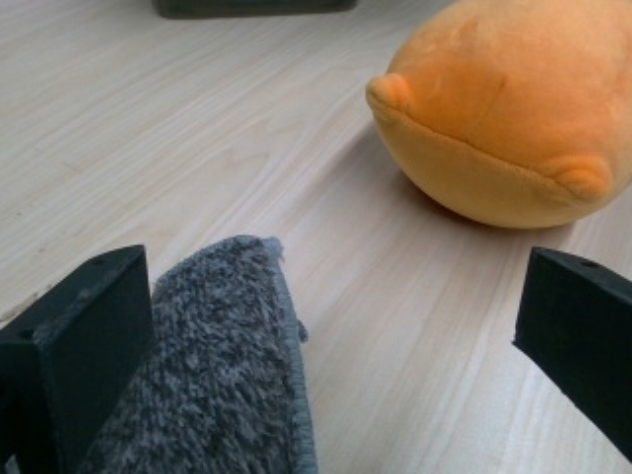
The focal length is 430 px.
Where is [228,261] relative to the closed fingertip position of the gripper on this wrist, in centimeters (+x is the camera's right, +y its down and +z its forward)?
(-3.3, 0.1, 2.5)

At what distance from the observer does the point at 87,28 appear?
14.72 inches

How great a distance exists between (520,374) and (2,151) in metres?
0.316

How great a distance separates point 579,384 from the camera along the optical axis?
3.28 inches

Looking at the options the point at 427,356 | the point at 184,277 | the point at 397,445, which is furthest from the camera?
the point at 427,356

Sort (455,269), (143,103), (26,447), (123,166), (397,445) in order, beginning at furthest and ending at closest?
(143,103) > (123,166) > (455,269) > (397,445) > (26,447)

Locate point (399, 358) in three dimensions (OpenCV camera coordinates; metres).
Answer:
(0.036, 0.052, 0.186)

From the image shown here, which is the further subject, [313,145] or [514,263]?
[313,145]

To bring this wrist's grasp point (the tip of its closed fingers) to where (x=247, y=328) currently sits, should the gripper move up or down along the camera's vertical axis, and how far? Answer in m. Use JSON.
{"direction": "down", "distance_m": 0.020}

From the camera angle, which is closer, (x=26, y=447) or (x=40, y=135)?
(x=26, y=447)

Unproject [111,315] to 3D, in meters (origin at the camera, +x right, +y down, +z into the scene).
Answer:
(-0.037, 0.014, 0.075)

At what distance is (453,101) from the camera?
0.184m

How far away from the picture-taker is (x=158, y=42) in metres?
0.361

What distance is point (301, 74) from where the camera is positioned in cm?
33.4

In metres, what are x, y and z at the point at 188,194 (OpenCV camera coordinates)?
(-0.073, -0.024, 0.244)

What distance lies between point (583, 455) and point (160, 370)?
15.8 centimetres

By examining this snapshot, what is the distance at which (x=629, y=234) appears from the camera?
240 millimetres

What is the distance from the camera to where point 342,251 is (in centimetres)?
22.2

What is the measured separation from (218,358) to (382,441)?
3.16 inches

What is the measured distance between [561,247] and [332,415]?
152mm

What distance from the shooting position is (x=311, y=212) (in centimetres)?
23.9

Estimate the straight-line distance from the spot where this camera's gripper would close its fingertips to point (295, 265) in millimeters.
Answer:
103

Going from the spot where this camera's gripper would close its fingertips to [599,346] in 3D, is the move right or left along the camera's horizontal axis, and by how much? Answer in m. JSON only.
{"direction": "right", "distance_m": 0.046}

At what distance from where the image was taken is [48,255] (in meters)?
0.211

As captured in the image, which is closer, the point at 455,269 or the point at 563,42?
the point at 563,42

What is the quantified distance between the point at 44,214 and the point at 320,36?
27.0 centimetres

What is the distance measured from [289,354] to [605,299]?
85 mm
